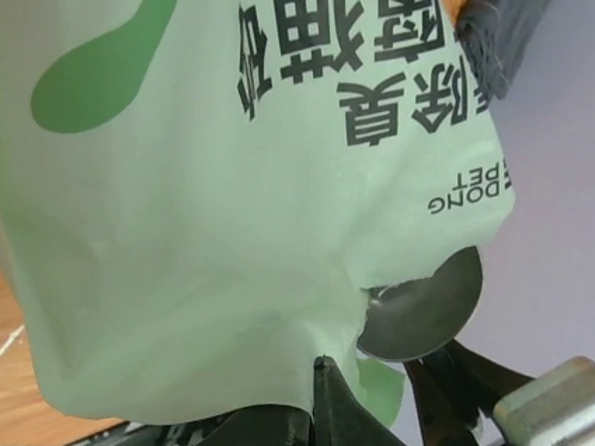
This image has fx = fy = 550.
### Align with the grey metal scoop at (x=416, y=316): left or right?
I'm going with right.

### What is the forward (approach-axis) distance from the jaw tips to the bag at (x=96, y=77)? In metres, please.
About 0.021 metres, forward only.

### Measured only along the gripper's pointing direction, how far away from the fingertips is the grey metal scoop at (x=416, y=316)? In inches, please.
Approximately 4.4 inches.

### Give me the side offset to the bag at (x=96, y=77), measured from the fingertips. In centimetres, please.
Something like 4.4 centimetres to the left.

